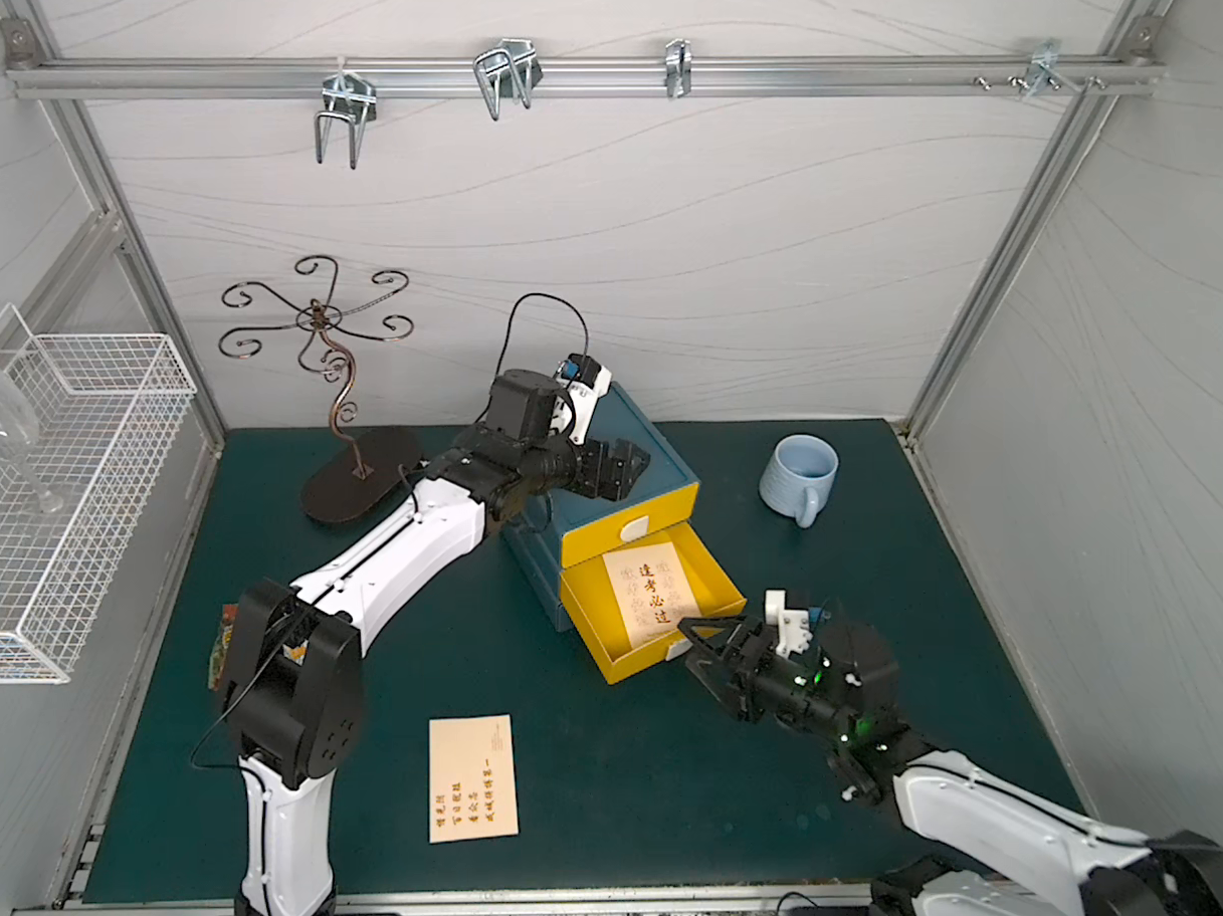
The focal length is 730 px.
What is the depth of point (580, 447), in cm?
79.0
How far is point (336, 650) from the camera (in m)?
0.49
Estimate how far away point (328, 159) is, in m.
0.76
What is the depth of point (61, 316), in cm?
82.0
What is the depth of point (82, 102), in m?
0.85
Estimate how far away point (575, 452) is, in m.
0.78
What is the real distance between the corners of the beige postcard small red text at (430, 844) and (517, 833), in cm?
9.8
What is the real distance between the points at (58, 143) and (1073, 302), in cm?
124.4
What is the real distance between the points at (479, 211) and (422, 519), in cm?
53.7
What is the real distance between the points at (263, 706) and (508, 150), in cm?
71.9
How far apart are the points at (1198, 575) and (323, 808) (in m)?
0.88
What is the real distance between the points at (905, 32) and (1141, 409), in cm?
49.4
